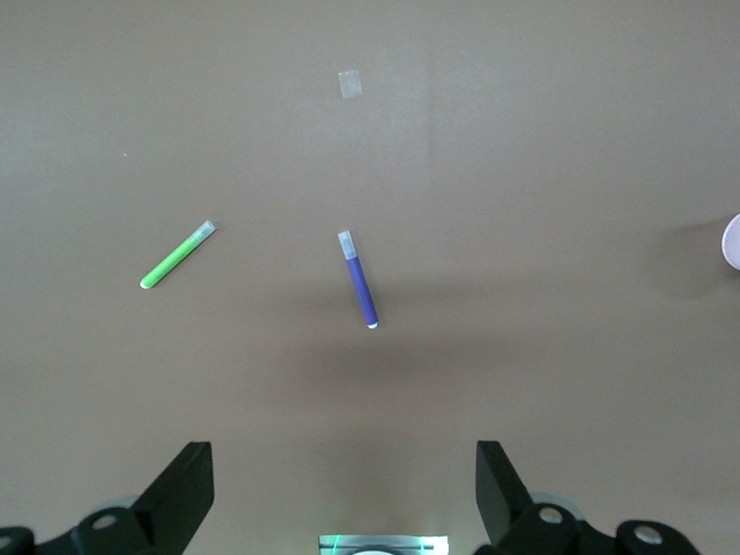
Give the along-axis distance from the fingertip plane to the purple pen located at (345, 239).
16.6in.
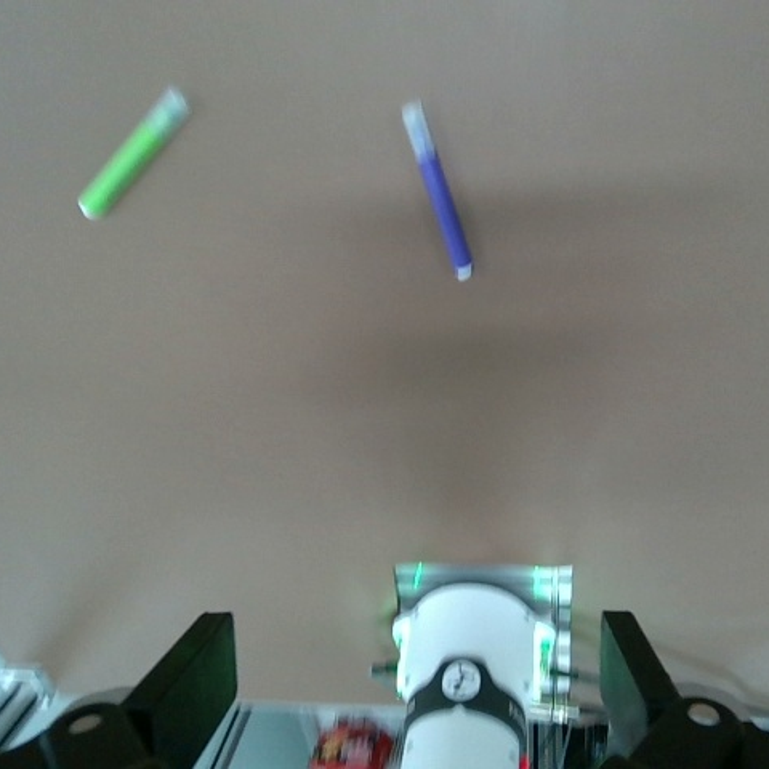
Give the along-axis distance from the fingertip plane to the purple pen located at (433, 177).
12.8in.
